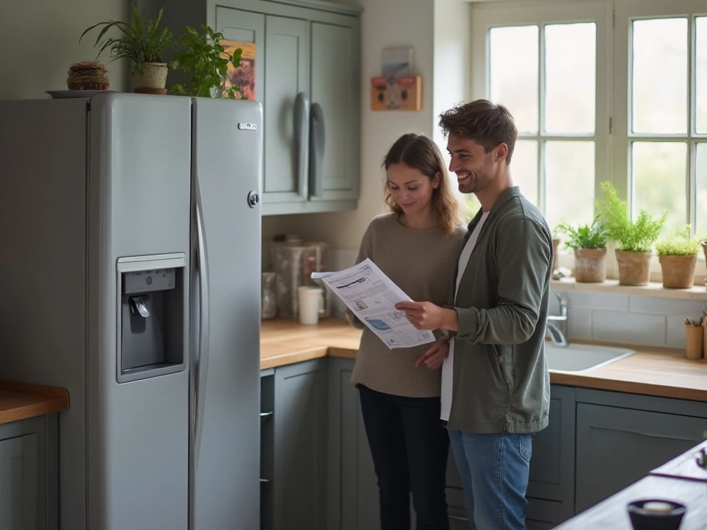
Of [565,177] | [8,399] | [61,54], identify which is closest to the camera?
[8,399]

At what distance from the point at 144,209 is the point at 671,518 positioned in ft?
5.78

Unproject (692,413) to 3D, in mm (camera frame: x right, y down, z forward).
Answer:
(1023, 448, 3112)

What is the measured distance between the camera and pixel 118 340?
113 inches

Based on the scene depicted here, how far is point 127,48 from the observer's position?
3.24 meters

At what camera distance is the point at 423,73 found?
13.8 ft

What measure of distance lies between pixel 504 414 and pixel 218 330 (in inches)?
37.5

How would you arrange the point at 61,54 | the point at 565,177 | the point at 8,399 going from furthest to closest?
the point at 565,177 → the point at 61,54 → the point at 8,399

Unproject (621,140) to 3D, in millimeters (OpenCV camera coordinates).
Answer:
(1053, -491, 4048)

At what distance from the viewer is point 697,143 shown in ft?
12.8

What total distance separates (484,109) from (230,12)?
1349mm

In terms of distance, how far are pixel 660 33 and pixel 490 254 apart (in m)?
1.66

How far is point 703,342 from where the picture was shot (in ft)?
12.0

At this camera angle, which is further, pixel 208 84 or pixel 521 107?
pixel 521 107

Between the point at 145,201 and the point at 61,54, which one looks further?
the point at 61,54

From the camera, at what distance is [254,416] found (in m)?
3.38

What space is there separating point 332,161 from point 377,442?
1429mm

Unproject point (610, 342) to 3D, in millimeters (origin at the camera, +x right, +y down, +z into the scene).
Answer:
(987, 299, 3959)

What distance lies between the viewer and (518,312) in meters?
2.67

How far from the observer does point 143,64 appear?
3216 mm

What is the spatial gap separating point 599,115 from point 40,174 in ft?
7.34

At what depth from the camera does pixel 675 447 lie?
10.3 feet

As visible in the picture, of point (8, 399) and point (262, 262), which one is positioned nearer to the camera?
point (8, 399)
